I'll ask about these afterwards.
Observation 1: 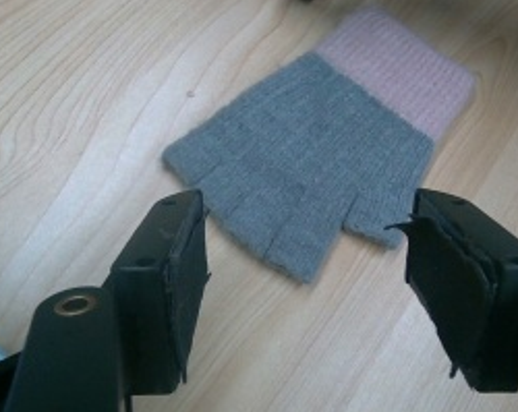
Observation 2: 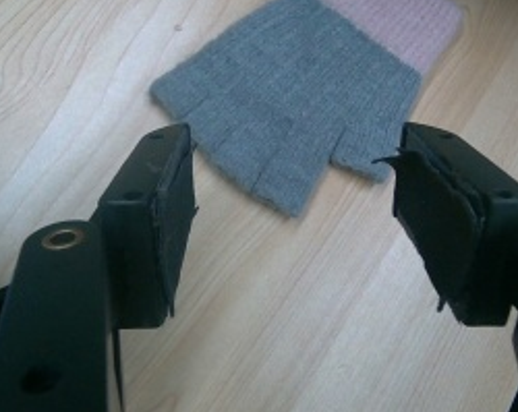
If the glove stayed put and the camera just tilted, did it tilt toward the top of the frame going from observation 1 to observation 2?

no

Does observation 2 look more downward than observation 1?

yes

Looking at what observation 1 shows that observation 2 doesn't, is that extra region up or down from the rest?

up

